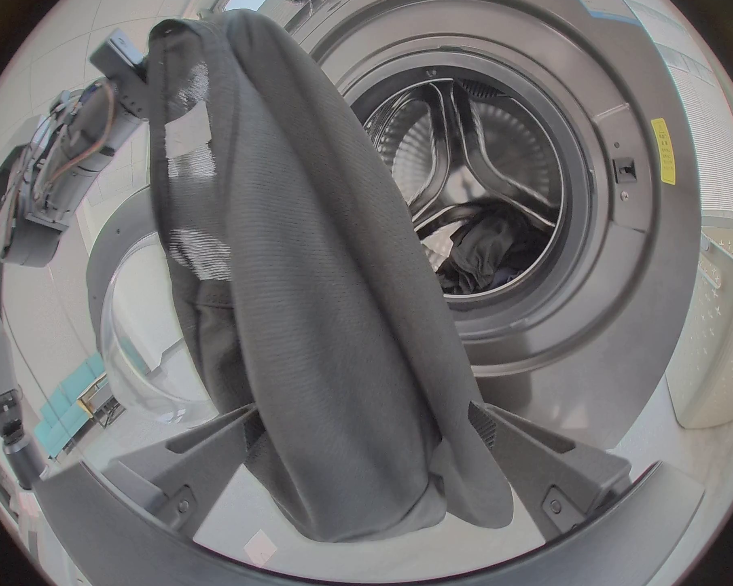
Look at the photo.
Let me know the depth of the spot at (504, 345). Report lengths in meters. 0.230 m, roughly.
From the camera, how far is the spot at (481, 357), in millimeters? 256 mm or so.
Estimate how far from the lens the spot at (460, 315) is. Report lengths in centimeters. About 27.7 cm.
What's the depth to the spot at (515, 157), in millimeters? Roughly 316 mm.
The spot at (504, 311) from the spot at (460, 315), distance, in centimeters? I get 7.1 cm.
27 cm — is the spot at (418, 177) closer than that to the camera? No.
